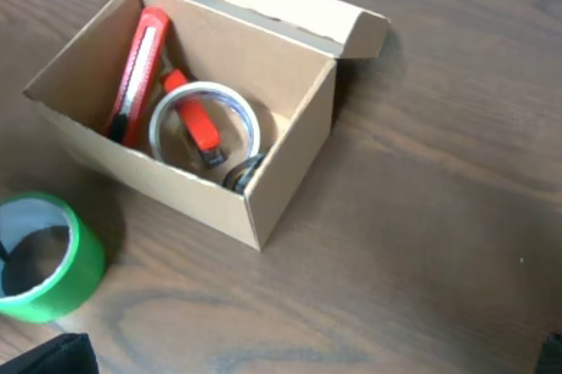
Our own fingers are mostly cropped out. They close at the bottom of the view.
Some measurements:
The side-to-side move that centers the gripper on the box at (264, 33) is 4 cm to the left.
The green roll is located 35 cm from the end effector's fingertips.
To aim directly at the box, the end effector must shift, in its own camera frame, up.
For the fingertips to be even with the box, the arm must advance 32 cm.
